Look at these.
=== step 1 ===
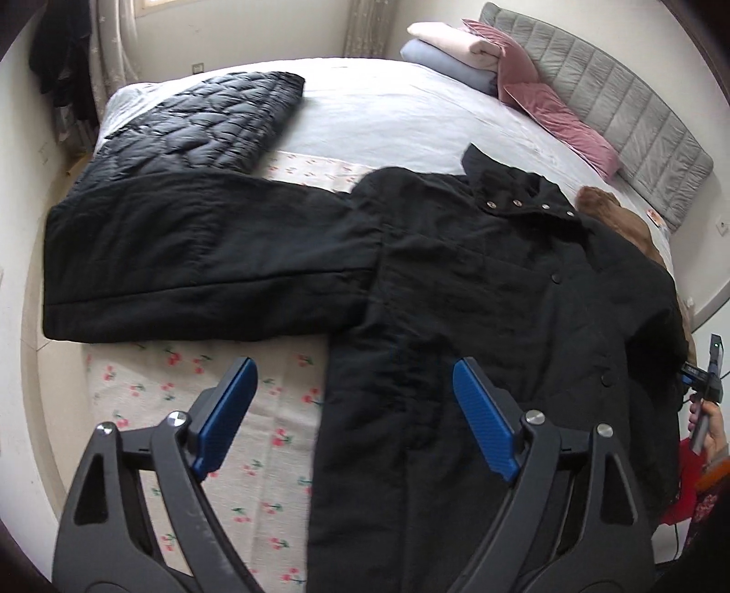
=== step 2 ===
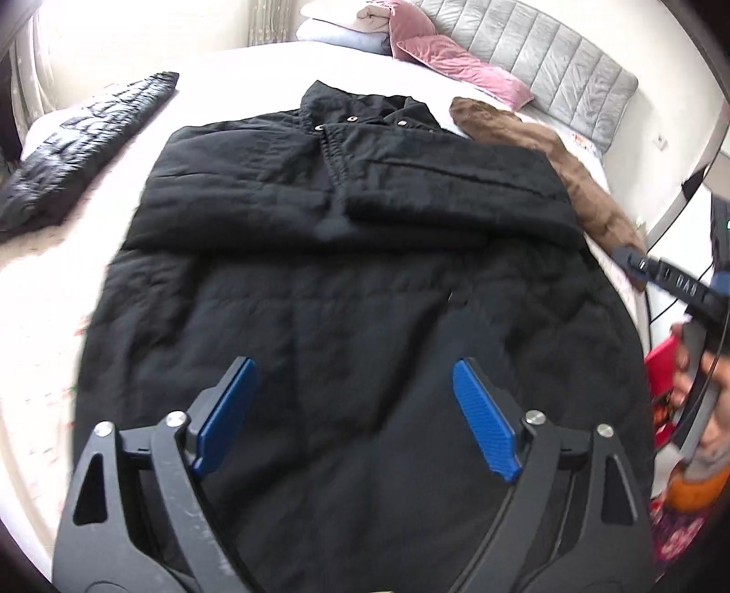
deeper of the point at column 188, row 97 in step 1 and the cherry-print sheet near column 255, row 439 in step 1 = The point at column 188, row 97 in step 1.
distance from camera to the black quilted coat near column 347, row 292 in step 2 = 203 mm.
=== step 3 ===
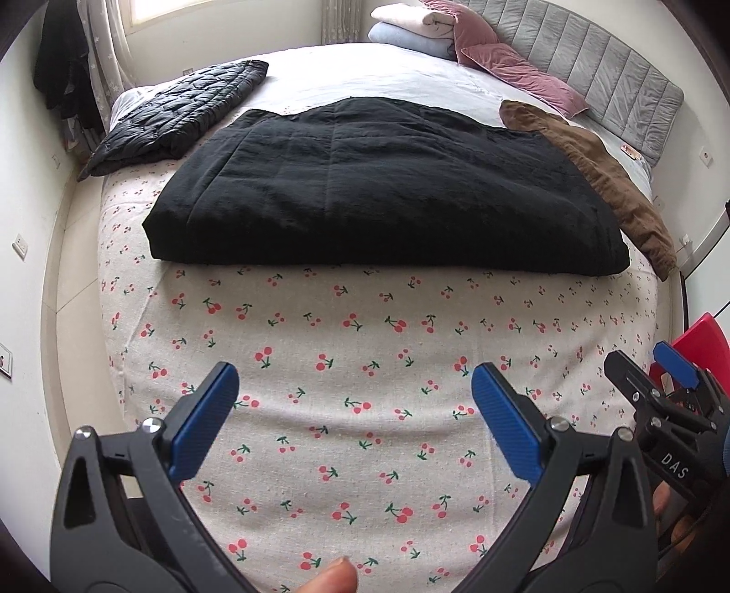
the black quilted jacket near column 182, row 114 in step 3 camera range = 370 mm.
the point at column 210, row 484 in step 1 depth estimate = 143 mm.
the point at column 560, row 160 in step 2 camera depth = 461 mm.
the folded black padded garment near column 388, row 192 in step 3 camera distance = 259 mm.
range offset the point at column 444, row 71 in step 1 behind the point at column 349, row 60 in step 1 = 149 mm.
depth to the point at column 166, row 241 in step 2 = 187 mm.
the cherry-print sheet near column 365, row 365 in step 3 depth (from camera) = 228 mm.
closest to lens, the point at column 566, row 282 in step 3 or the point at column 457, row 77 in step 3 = The point at column 566, row 282 in step 3.
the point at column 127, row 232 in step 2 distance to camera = 188 mm.
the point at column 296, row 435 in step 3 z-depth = 193 mm.
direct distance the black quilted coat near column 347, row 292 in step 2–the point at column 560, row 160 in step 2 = 619 mm.
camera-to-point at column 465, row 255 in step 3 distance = 272 mm.
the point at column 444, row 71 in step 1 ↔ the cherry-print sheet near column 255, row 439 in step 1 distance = 1631 mm.
